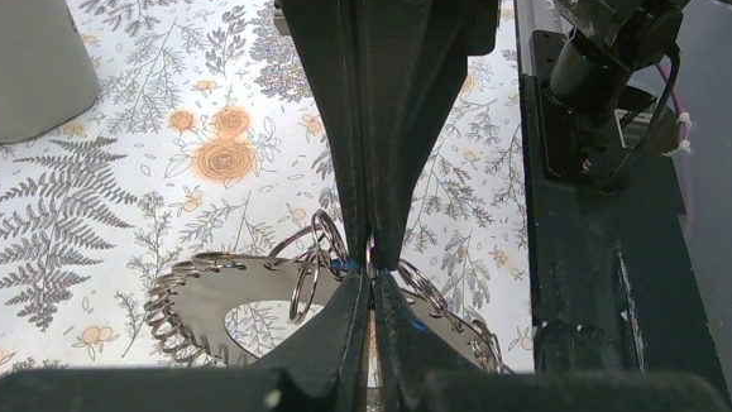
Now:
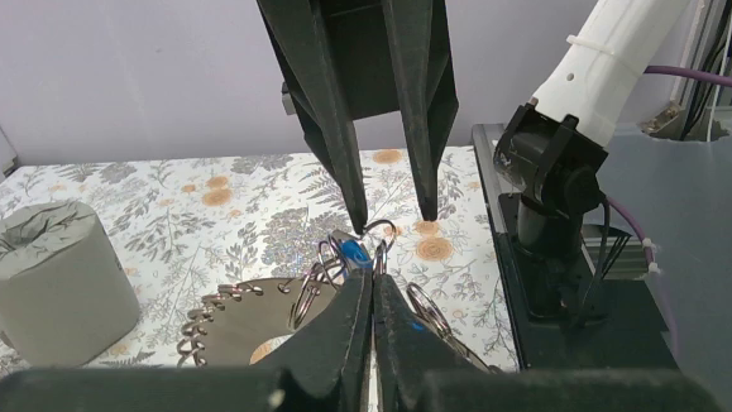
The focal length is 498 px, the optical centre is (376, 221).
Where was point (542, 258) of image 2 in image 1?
[572, 112]
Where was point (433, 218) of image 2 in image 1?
moved
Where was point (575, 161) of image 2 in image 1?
[664, 2]
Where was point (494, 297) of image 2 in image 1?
[511, 145]
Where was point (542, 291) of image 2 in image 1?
[565, 148]
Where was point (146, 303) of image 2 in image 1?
[106, 81]
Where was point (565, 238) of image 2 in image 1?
[603, 94]
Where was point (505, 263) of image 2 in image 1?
[527, 110]
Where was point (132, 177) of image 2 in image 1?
out of view
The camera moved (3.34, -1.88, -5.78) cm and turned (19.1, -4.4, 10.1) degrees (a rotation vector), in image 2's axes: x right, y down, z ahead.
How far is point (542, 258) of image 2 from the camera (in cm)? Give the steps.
In image 1: (572, 112)
Lens distortion: small
Without the rotation = (572, 112) rotated by (-19.1, 4.4, -10.1) degrees = (604, 242)
Shift in x = 604 - 542 = 62 px
Pixels from centre = 604 - 376 = 228 px
Depth = (focal length * move right - pixels from centre * move ahead) / shift = (498 * 3.34 - 228 * (-5.78)) / 62 = (1663.32 - (-1317.84)) / 62 = 2981.16 / 62 = 48.1 cm
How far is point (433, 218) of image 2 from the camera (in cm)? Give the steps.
In image 1: it moved, so can't triangulate
Estimated depth: about 17.1 cm
